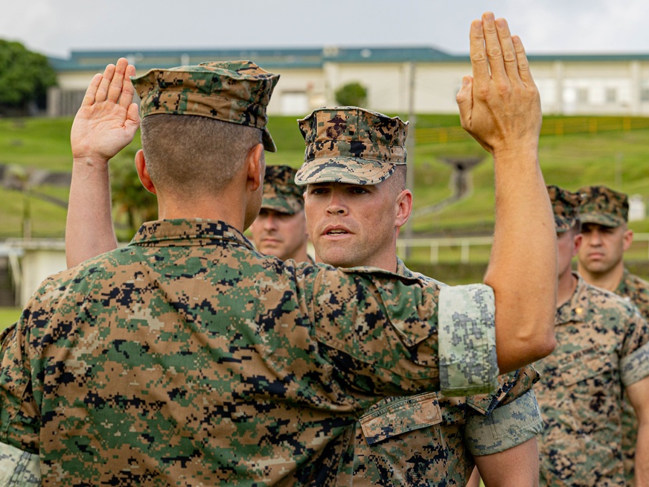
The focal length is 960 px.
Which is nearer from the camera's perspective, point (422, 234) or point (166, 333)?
point (166, 333)

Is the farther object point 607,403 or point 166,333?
point 607,403

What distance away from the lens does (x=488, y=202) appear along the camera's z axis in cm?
5009

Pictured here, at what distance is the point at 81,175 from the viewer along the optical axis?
320 centimetres

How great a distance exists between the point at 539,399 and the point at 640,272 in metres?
26.2

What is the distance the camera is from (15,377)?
8.10 ft

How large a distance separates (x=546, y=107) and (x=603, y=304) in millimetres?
75680

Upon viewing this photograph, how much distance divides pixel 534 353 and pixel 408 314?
31 cm

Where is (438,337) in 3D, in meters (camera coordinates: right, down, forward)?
(0.27, 0.22, 2.24)

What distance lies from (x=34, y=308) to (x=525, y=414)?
71.6 inches

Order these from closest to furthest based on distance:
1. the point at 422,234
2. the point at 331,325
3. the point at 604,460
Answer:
the point at 331,325, the point at 604,460, the point at 422,234

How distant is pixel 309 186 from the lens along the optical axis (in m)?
4.23

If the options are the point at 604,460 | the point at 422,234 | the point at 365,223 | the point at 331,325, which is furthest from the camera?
the point at 422,234

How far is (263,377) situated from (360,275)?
0.35 meters

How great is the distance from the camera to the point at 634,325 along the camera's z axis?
5817 millimetres

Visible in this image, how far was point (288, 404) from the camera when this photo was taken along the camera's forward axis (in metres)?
2.37

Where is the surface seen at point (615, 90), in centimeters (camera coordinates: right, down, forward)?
(2419, -1270, 7913)

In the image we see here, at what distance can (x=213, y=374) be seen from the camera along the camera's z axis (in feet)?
7.72

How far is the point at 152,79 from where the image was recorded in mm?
2574

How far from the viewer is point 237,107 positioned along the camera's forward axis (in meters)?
2.53

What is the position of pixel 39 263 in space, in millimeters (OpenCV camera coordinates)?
(-9686, 671, 32576)

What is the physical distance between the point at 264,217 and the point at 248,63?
4.34m

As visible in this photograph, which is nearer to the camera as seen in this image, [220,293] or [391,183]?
[220,293]
